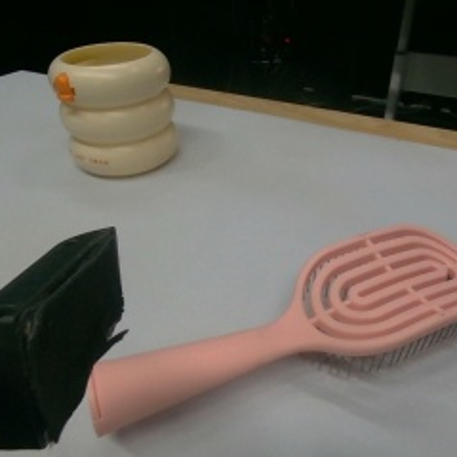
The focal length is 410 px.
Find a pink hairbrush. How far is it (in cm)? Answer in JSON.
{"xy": [379, 296], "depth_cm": 21.2}
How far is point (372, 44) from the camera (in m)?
1.673
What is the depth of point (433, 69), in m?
1.547
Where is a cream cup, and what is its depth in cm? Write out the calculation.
Pixel: (105, 75)
Endpoints: (48, 75), (170, 75)
Apparent size = 170 − 48 = 122 px
Actual size ≈ 9.7 cm
Distance = focal length × actual size ÷ apparent size = 410 × 9.7 ÷ 122 = 32.6 cm
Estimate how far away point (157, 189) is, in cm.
35.9
